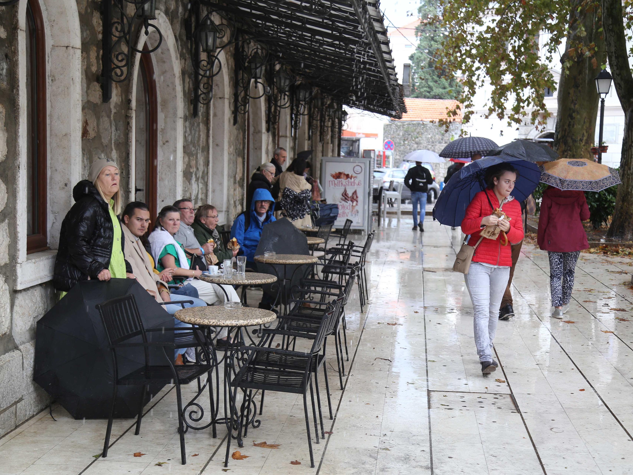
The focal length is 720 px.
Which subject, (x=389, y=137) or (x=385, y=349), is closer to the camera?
(x=385, y=349)

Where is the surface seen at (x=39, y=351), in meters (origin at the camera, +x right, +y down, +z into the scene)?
(-1.60, 0.66, 4.16)

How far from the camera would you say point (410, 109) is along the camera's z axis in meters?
42.6

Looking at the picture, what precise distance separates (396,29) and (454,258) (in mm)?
4493

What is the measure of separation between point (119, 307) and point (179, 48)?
394 cm

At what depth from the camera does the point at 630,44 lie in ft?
107

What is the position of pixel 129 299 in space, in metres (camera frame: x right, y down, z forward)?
(-1.09, 0.36, 4.19)

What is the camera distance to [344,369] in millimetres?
5314

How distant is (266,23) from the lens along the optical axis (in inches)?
352

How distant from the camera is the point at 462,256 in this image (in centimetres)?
527

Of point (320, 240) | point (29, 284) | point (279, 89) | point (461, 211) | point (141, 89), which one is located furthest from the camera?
point (279, 89)

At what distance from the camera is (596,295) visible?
8675mm

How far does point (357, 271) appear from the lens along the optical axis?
7158 mm

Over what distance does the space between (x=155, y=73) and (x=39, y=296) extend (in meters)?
3.40

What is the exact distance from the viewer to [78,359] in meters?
4.11

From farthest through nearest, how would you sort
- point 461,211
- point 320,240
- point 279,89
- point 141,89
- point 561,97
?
point 561,97, point 279,89, point 320,240, point 141,89, point 461,211

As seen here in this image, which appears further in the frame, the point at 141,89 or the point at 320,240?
the point at 320,240

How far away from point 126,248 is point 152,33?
2.62 meters

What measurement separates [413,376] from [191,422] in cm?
175

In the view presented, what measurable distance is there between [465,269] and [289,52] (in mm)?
5757

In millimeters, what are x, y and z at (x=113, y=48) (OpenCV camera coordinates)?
(-1527, -1428, 5426)

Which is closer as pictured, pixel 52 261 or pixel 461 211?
pixel 52 261

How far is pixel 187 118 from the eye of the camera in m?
7.70
